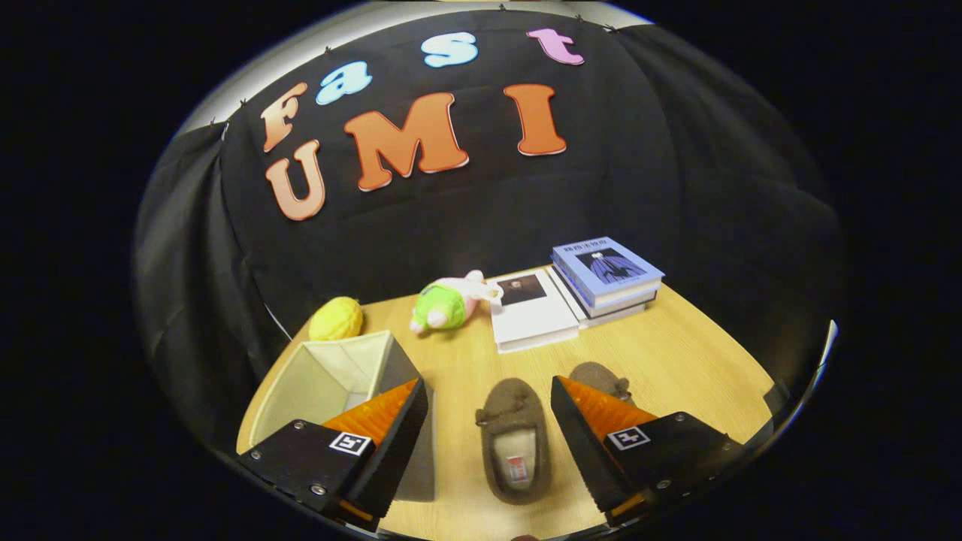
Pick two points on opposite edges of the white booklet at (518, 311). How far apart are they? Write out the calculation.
Real size: about 15.8 cm
Edge pixels: (491, 317), (566, 301)
Size in the image = sqrt((566 - 491)^2 + (317 - 301)^2) = 77 px
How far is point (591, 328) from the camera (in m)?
0.438
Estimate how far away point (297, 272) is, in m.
0.783
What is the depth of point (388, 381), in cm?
27.0
